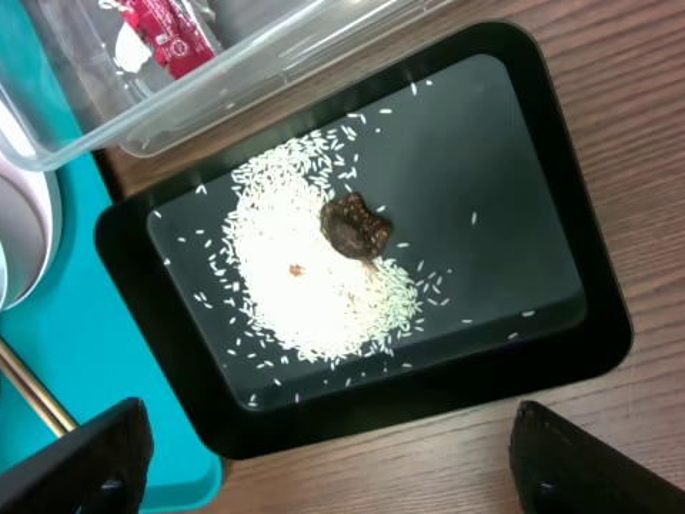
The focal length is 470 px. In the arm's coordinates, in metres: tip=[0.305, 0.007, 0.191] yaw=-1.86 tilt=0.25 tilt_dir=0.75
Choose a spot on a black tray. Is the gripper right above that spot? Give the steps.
Black tray: at (454, 159)
Where the gripper would land: (400, 217)
Gap right in the picture ≈ 0.029 m
Gap up in the picture ≈ 0.036 m
Picture right, in the arm's axes = (cos(yaw), sin(yaw)) = (cos(-1.86), sin(-1.86)) = (-0.285, -0.958)
Picture up, in the arm's axes = (-sin(yaw), cos(yaw)) = (0.958, -0.285)
Move = gap right × picture right + gap up × picture up = 0.029 × (-0.285, -0.958) + 0.036 × (0.958, -0.285) = (0.026, -0.038) m
Goal = tip + move = (0.305, 0.007) + (0.026, -0.038) = (0.331, -0.031) m
Distance to move = √(0.026² + (-0.038)²) = 0.046 m
Lined up (within 0.02 m)? 0.046 ≥ 0.02, so no
